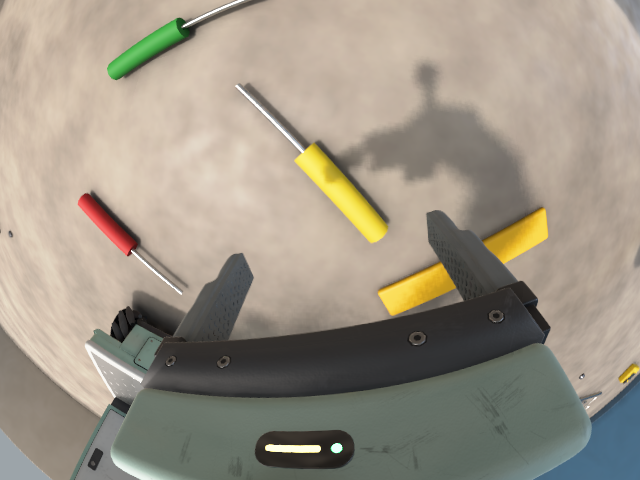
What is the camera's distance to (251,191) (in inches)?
13.10

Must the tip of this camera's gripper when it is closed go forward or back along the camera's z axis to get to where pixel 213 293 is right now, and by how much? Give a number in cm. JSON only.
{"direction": "back", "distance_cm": 3.1}

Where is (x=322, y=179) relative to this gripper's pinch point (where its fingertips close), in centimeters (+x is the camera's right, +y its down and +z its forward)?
(-0.6, -7.2, 13.4)

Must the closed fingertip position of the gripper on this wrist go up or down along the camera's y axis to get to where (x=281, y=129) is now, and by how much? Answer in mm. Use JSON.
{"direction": "up", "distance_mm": 128}

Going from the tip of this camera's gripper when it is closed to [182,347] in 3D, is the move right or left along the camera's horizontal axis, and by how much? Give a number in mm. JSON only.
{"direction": "left", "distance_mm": 53}

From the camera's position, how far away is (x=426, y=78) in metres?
0.246

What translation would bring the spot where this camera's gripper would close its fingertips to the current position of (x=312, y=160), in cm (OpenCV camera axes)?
(-1.7, -9.1, 12.5)

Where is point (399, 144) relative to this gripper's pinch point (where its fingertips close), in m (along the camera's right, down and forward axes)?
(0.086, -0.118, 0.136)

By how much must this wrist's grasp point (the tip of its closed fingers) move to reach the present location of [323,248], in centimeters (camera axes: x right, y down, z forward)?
(-0.4, 0.7, 21.1)

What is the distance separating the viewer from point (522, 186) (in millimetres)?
289

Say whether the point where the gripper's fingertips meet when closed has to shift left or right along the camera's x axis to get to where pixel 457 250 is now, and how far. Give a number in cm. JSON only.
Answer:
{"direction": "right", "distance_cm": 5.0}

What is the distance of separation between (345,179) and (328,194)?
0.026 metres

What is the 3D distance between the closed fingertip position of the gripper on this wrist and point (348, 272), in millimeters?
233

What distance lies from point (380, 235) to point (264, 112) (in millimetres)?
199

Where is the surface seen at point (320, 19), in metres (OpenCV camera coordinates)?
(0.001, -0.252, 0.224)

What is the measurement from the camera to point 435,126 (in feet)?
0.893

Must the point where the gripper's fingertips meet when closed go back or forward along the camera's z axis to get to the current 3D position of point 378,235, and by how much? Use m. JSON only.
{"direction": "forward", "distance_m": 0.160}

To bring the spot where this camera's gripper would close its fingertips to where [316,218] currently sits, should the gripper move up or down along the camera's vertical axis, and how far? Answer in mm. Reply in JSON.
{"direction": "up", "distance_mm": 33}

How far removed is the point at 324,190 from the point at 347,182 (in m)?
0.028

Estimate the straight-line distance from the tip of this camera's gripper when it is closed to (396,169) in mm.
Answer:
195
